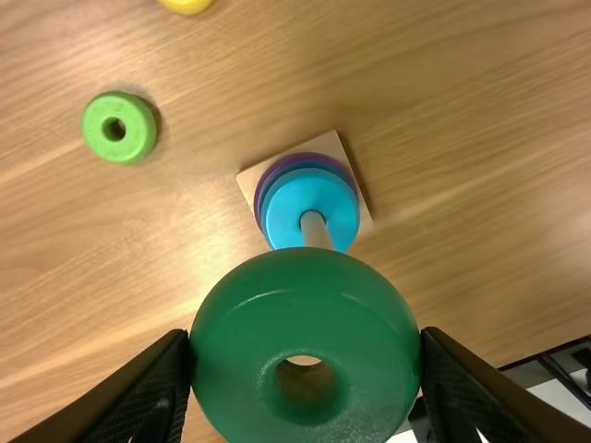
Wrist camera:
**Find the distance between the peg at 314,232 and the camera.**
Approximately 19.2 cm.

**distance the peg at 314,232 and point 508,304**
Approximately 24.5 cm.

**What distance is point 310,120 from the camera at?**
Approximately 28.4 cm.

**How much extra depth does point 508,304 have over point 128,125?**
Approximately 7.0 cm.

